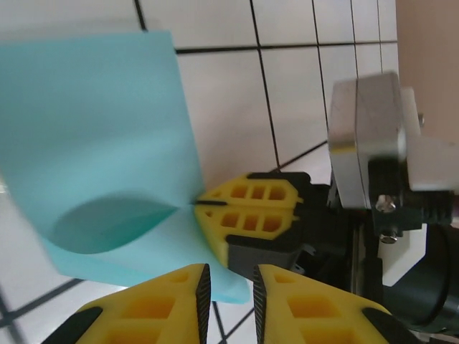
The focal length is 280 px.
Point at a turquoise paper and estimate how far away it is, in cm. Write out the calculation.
Location: (101, 170)
Edges: (18, 205), (196, 151)
Size in the image = sqrt((196 - 18)^2 + (205 - 151)^2) = 186 px
Physical size: about 9.6 cm
Distance = focal length * physical size / size in the image = 280 * 9.6 / 186 = 14.5 cm
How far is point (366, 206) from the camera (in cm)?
10.4
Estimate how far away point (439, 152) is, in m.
0.08
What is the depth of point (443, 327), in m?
0.14
